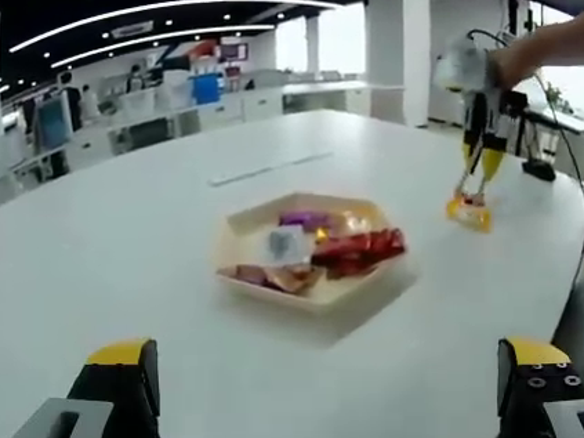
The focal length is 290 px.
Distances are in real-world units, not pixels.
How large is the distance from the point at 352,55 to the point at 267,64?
6.301ft

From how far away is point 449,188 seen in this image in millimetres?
484

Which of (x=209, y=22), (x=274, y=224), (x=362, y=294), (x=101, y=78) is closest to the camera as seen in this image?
(x=362, y=294)

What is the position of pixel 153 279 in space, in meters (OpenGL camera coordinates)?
(-0.171, -0.073, -0.325)

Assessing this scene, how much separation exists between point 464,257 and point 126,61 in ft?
23.93

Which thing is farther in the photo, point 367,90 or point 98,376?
point 367,90

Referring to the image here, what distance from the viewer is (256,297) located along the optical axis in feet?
0.96

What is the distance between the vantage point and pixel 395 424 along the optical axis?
15.8cm

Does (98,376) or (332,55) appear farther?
(332,55)

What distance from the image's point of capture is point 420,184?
1.668 ft

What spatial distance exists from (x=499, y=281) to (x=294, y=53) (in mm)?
6427

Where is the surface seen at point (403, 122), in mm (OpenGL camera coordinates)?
(1692, 1498, -4081)

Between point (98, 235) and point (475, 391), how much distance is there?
0.56m

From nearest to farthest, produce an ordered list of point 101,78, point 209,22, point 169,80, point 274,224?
1. point 274,224
2. point 169,80
3. point 101,78
4. point 209,22

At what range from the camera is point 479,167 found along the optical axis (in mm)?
568

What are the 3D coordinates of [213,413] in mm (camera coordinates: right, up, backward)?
(-64, -145, -179)

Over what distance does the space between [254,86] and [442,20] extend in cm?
349.9

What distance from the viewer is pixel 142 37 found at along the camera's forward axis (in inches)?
194.61

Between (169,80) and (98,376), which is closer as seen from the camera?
(98,376)

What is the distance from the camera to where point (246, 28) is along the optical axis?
5.48 m

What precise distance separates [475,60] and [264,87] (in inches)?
139.47

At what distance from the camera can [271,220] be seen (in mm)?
403

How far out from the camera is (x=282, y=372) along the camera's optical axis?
0.693ft
